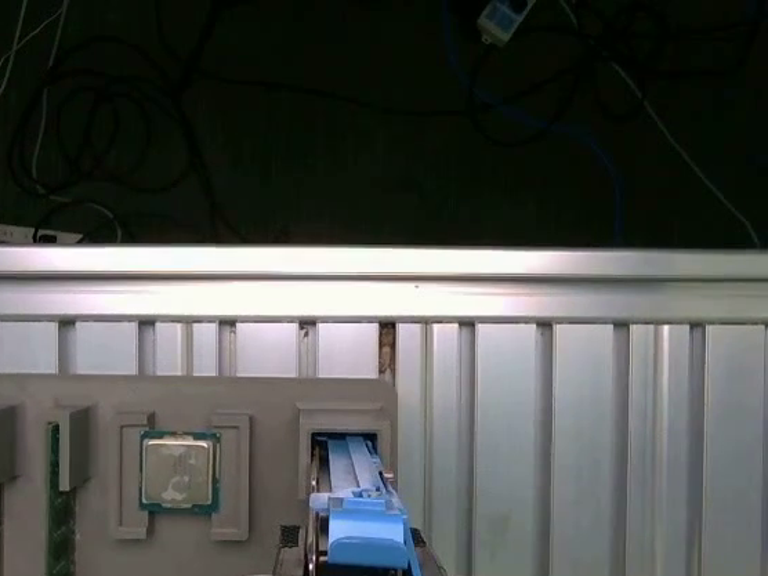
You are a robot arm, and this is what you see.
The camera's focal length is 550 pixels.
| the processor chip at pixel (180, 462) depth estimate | 251 mm. |
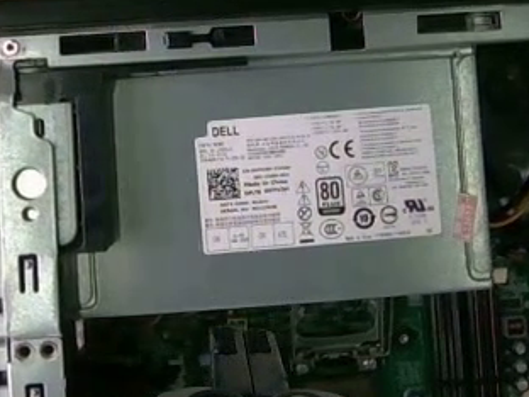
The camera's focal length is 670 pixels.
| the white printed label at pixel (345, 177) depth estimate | 216 mm. |
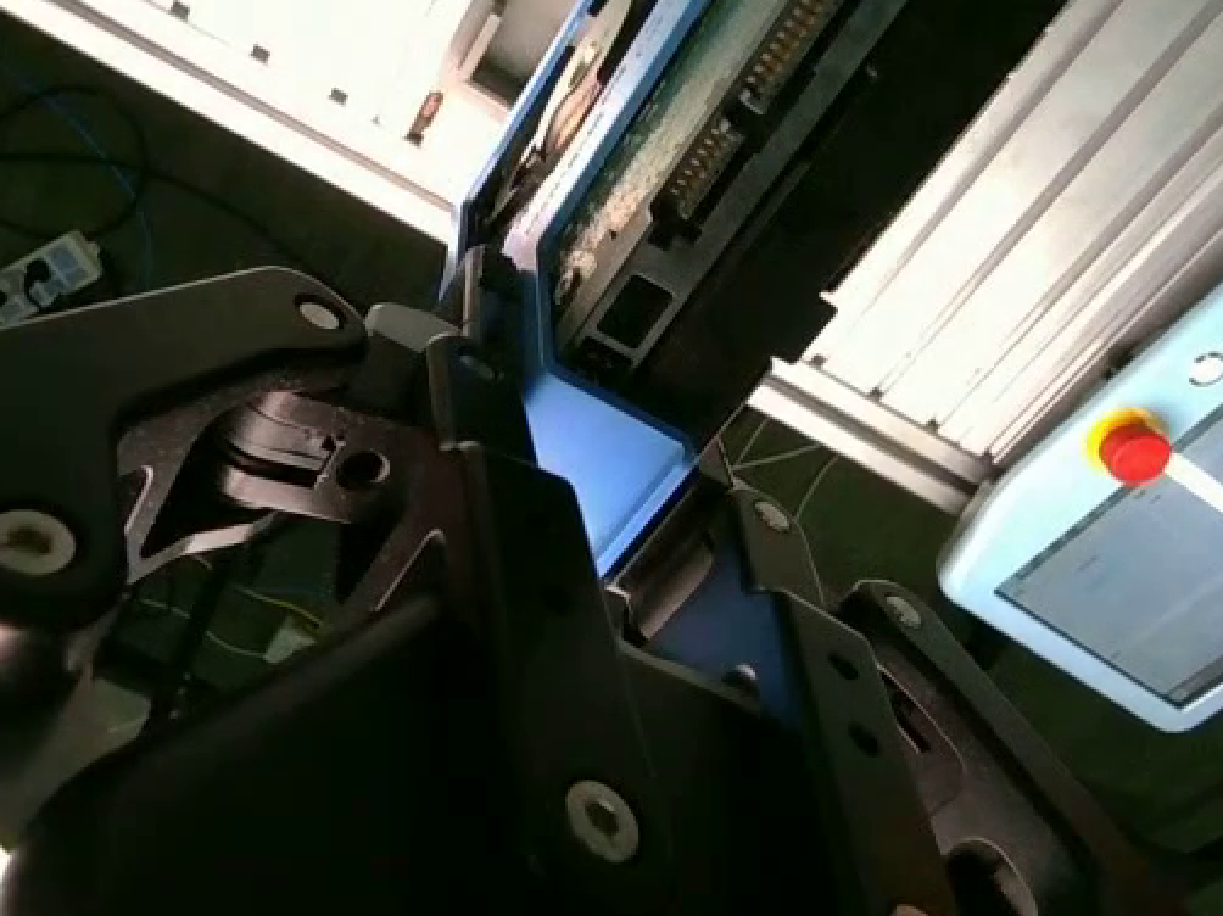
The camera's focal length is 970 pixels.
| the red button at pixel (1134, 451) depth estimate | 468 mm. |
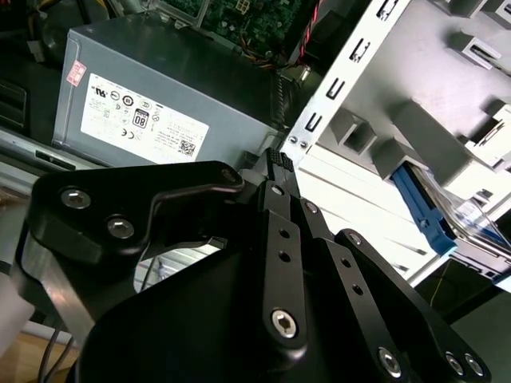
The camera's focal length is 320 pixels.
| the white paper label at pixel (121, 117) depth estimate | 203 mm. |
